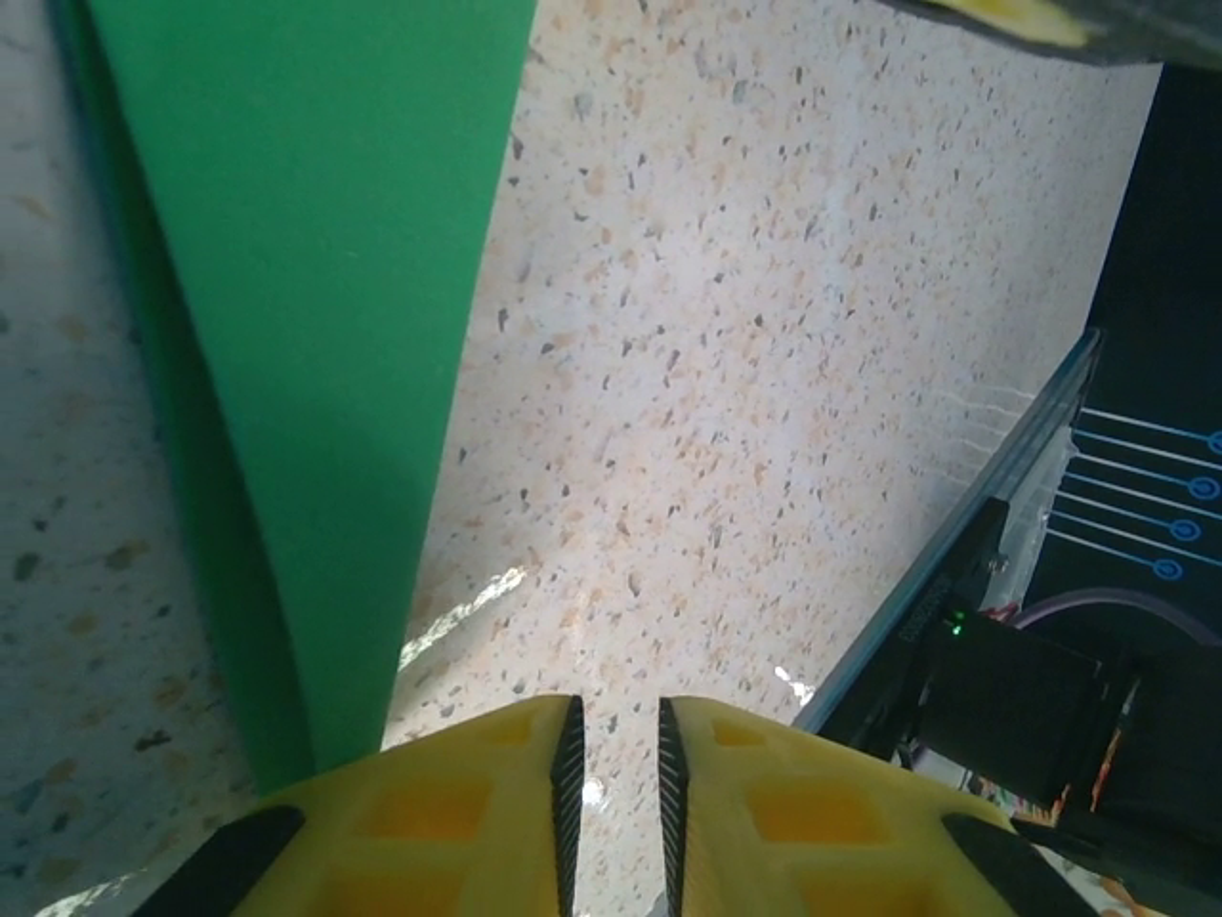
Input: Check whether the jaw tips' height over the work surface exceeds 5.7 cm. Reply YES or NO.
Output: NO
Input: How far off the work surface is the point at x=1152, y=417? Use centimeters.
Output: approximately 4.5 cm
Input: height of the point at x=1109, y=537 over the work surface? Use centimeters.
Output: approximately 4.5 cm
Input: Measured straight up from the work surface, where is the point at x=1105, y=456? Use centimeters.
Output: approximately 2.5 cm
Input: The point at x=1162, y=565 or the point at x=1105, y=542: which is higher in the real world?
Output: the point at x=1162, y=565
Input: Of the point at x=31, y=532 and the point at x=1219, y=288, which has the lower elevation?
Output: the point at x=31, y=532
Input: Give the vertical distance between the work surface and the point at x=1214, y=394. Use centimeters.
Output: approximately 7.2 cm
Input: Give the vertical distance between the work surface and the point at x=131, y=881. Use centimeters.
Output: approximately 0.0 cm
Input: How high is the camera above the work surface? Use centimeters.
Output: approximately 6.6 cm
